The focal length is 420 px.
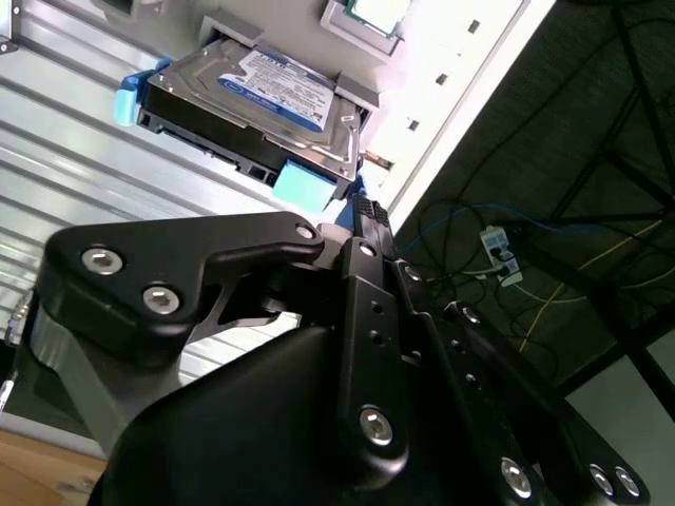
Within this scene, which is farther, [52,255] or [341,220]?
[341,220]

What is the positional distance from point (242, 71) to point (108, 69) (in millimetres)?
162

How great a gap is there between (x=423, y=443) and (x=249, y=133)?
15.3 cm

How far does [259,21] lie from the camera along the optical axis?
0.960 ft

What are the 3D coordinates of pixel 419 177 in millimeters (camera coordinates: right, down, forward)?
(71, -63, 358)

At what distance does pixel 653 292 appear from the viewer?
1381mm

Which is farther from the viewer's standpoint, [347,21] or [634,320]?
[634,320]

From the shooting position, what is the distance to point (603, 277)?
1.363 metres

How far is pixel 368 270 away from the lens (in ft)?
0.376

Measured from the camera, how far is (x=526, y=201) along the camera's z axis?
1.241m

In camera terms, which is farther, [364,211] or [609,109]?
[609,109]

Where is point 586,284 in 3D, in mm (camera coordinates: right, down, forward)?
(816, 108, 1347)

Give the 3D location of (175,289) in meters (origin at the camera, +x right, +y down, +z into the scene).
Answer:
(-0.029, 0.007, 0.075)

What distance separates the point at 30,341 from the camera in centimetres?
7.9

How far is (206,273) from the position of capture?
88 mm

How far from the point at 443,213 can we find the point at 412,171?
964mm

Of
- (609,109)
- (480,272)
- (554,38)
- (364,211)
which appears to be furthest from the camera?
(480,272)

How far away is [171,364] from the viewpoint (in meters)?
0.075

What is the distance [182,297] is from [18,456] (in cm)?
122.1

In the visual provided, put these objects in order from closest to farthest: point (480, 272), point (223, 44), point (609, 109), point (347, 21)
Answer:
point (223, 44) < point (347, 21) < point (609, 109) < point (480, 272)

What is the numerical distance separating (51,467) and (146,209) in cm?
94.7

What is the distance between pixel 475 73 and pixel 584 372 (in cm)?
166.0

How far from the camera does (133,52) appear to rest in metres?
0.316
